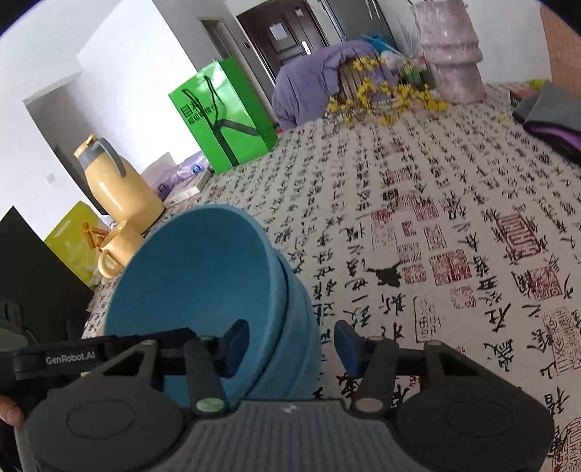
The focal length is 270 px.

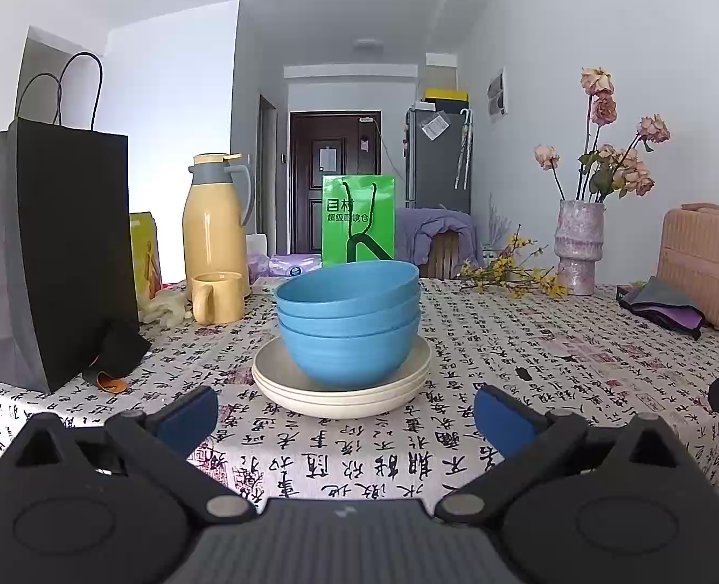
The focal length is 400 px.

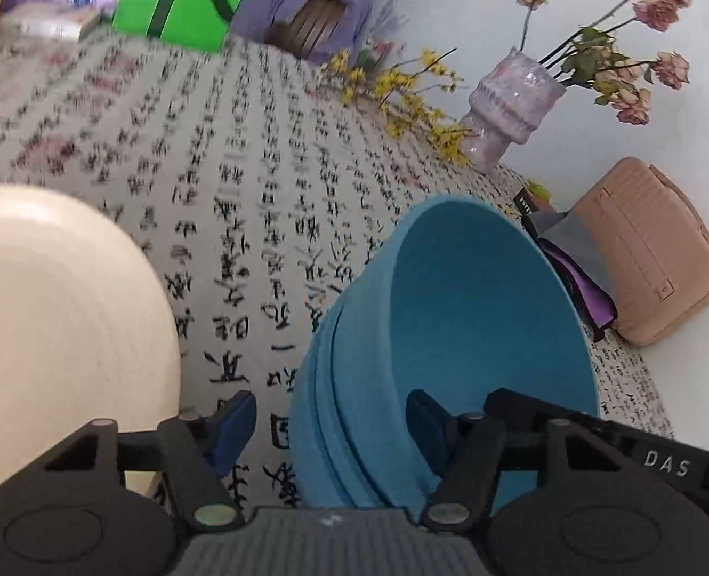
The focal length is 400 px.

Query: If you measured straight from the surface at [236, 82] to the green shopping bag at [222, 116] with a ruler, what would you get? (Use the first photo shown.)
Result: I'd say 9.6 centimetres.
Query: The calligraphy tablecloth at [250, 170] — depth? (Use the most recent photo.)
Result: About 34.0 centimetres.
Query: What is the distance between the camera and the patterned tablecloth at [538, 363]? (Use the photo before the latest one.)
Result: Close to 53.4 centimetres.
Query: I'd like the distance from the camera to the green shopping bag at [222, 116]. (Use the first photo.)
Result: Somewhere near 59.0 centimetres.
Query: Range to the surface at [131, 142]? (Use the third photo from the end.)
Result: Roughly 292.9 centimetres.
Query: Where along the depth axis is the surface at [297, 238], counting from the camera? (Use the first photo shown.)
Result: The camera is 34.3 centimetres from the surface at [297, 238].
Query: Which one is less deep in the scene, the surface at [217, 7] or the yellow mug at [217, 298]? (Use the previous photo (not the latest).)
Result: The yellow mug at [217, 298].
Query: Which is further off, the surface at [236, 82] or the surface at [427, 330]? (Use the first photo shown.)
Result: Probably the surface at [236, 82].
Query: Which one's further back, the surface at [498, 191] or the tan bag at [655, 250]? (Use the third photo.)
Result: The surface at [498, 191] is more distant.
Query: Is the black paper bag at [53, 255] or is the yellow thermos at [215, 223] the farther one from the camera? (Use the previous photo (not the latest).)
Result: The yellow thermos, I'd say.
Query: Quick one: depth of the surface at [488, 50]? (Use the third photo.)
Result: Roughly 129.6 centimetres.
